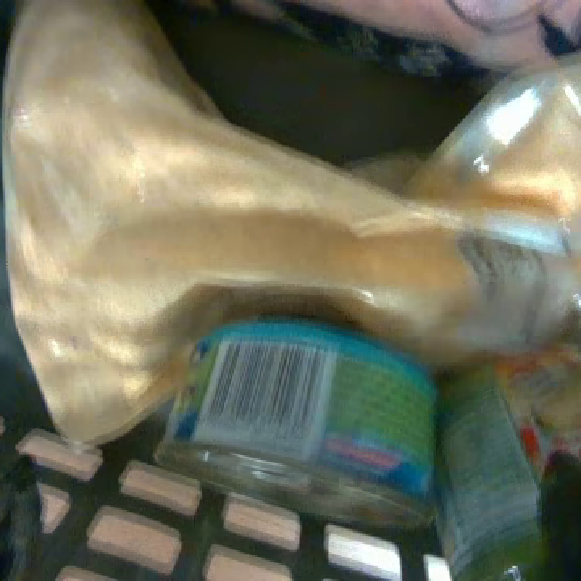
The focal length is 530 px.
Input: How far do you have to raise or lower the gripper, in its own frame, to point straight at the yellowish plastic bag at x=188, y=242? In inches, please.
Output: 0.9 inches up
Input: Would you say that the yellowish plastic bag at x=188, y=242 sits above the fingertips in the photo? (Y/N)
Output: Y
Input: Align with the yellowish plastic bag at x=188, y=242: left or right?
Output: left
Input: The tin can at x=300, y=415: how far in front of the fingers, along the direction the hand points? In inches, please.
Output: 1.1 inches
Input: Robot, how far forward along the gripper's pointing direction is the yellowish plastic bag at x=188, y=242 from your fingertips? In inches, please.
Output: 2.4 inches
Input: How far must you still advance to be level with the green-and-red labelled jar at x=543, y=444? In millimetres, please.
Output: 29 millimetres
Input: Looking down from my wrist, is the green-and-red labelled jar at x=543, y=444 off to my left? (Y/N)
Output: N
